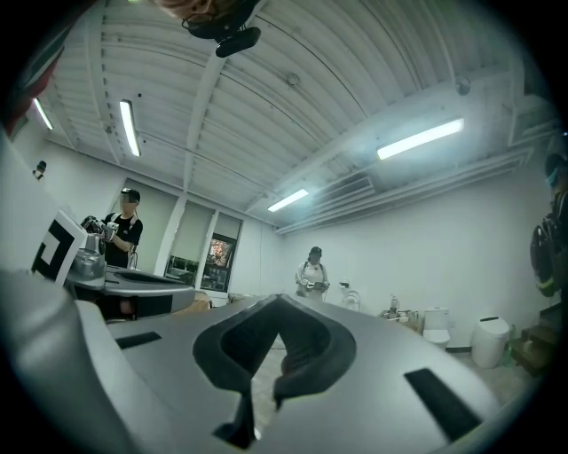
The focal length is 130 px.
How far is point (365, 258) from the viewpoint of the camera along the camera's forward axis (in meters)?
2.264

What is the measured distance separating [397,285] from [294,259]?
256.5 cm

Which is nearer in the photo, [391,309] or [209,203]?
[391,309]

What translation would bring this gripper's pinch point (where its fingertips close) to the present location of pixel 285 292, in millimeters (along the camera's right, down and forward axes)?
(89, 1694, 3376)

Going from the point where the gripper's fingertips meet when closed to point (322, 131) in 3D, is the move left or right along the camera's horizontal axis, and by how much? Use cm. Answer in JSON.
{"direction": "right", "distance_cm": 52.4}

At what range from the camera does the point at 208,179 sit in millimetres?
2625

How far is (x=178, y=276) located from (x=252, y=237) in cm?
213.5

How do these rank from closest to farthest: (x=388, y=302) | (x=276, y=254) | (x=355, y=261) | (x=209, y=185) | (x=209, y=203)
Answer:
1. (x=388, y=302)
2. (x=355, y=261)
3. (x=209, y=185)
4. (x=209, y=203)
5. (x=276, y=254)

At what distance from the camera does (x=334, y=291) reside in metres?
2.538

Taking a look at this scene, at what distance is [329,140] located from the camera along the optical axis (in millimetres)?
1573

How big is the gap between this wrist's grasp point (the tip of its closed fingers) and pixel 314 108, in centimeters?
183.6

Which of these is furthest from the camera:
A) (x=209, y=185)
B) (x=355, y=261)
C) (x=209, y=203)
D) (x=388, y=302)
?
(x=209, y=203)

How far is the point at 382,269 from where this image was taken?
1.963 m

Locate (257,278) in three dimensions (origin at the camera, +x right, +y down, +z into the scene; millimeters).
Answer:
(-679, 1397, 3563)

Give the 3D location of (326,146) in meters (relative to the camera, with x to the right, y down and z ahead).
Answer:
(0.598, -1.119, 1.622)

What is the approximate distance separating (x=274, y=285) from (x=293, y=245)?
1.335 m

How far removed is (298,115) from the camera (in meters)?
1.322

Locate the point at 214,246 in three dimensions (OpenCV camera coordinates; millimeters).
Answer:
(-1751, 475, 3234)

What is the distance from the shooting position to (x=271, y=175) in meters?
2.387

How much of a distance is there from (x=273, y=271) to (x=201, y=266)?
1.993 m

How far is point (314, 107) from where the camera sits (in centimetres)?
119.8

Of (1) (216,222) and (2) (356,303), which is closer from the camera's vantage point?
(2) (356,303)

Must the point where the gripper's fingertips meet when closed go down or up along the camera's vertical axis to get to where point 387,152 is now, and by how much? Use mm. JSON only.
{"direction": "up", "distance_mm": 926}

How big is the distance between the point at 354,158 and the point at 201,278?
397.8cm

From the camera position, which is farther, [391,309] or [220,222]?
[220,222]

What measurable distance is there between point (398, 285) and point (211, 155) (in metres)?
3.793

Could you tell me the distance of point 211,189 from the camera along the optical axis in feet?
9.675
